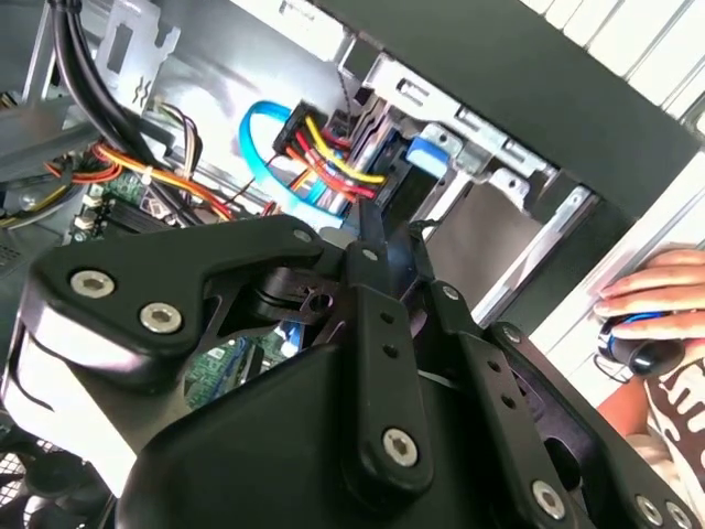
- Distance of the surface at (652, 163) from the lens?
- It's about 162 mm away.
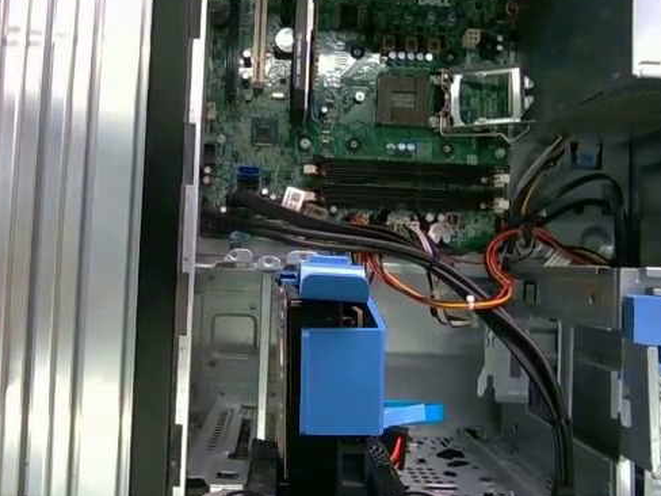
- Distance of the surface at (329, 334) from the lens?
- It's about 126 mm away.
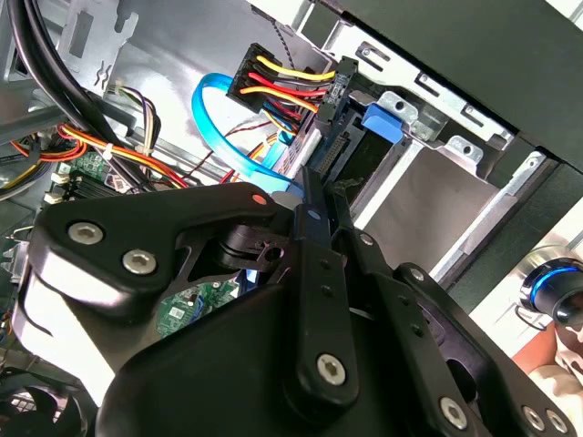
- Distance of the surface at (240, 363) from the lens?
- It's about 65 mm away.
